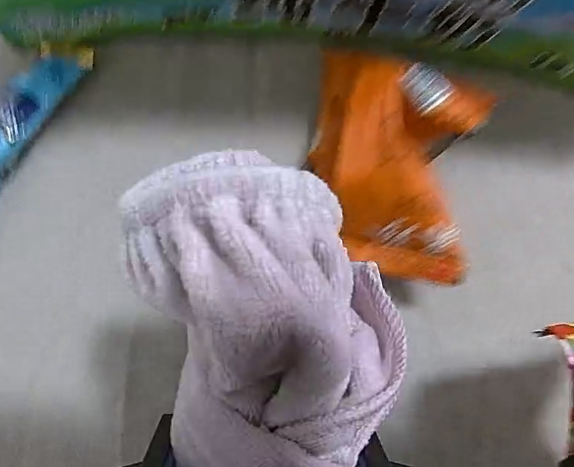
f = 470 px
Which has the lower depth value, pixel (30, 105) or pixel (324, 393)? Pixel (324, 393).
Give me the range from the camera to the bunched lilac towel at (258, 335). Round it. Roughly 7 centimeters from the viewpoint.
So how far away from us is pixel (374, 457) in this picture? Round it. Close to 9 centimeters.
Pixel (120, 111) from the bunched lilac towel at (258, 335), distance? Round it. 13 centimeters
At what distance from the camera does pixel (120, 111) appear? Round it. 17 centimeters from the camera.
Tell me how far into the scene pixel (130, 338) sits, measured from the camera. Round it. 15 centimeters, roughly.
